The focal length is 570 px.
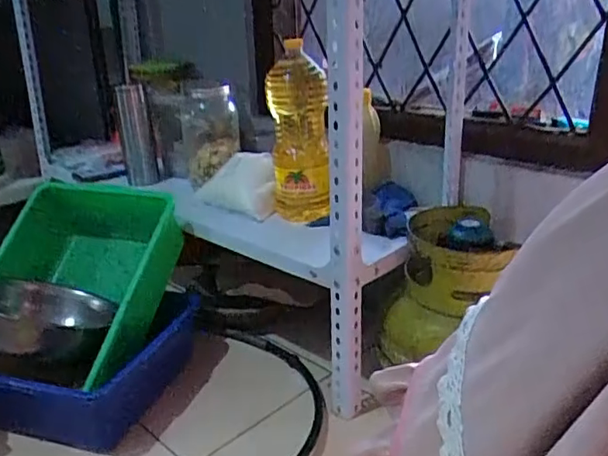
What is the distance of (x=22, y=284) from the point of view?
3.278ft

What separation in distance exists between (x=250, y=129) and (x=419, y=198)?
41.6cm

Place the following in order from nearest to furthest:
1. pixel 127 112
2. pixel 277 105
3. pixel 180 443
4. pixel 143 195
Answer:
pixel 180 443 → pixel 277 105 → pixel 143 195 → pixel 127 112

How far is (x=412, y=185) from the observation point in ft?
3.315

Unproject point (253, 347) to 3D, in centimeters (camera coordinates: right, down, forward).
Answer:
(-9.5, 22.4, 106.7)

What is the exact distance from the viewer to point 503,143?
35.36 inches

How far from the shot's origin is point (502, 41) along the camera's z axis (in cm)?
85.7

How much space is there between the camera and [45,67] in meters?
1.361

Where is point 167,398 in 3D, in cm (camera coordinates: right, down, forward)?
(-22.1, 27.7, 93.0)

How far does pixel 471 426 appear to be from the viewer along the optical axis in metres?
0.259

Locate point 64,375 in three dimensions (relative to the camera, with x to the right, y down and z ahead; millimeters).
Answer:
(-375, 232, 896)

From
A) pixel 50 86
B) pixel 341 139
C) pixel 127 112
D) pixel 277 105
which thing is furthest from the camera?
pixel 50 86

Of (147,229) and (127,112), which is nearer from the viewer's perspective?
(147,229)

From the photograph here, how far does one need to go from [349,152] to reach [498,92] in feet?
1.000

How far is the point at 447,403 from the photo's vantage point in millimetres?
283

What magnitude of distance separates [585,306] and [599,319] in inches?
0.42

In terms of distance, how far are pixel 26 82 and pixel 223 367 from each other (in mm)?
873

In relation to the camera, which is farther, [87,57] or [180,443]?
[87,57]

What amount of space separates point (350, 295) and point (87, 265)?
55.5cm

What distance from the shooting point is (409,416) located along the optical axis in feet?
1.051

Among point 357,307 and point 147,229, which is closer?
point 357,307

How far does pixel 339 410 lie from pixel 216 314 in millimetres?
315

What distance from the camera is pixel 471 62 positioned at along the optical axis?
86.9cm
